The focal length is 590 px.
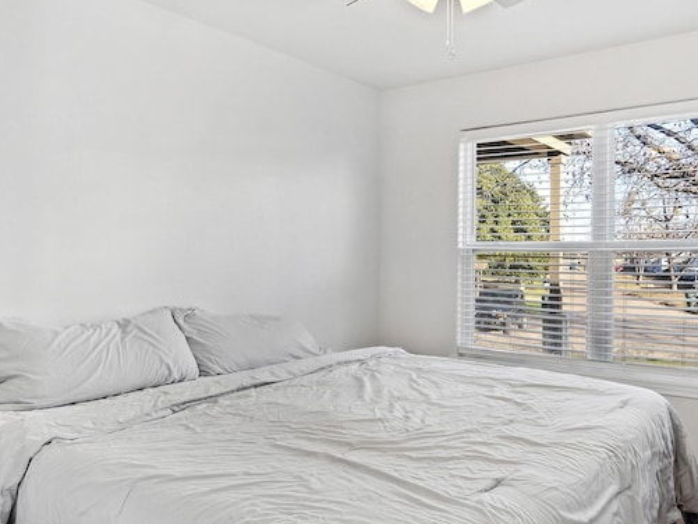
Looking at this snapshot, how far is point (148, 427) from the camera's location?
194cm

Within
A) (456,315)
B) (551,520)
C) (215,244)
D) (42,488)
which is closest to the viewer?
(551,520)

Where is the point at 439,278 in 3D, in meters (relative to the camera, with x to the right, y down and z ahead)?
(0.63, 0.11, 4.08)

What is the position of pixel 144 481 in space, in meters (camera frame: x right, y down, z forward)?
(-0.50, 0.54, 1.48)

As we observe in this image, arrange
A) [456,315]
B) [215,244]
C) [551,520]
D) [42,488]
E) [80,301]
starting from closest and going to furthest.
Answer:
[551,520], [42,488], [80,301], [215,244], [456,315]

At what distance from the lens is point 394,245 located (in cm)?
431

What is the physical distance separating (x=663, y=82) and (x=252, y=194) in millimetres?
2392

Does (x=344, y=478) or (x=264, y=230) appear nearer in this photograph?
(x=344, y=478)

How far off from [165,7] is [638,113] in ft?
8.52

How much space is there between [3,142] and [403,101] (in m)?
2.62

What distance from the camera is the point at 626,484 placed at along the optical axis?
1.70 m

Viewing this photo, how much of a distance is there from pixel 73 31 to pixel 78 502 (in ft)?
6.69

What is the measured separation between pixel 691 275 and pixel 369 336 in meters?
2.14

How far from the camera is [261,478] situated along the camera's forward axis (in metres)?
1.47

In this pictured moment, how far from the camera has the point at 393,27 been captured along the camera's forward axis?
10.3 ft

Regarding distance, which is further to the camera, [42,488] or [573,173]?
[573,173]

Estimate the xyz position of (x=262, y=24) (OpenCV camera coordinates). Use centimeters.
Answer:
(-46, -126, 318)

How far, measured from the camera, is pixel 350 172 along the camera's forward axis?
4.13 meters

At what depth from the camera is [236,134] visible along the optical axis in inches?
133

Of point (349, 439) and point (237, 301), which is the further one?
point (237, 301)

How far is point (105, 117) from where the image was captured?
9.14 feet

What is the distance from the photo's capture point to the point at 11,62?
248cm

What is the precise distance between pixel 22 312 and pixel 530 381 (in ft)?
7.01
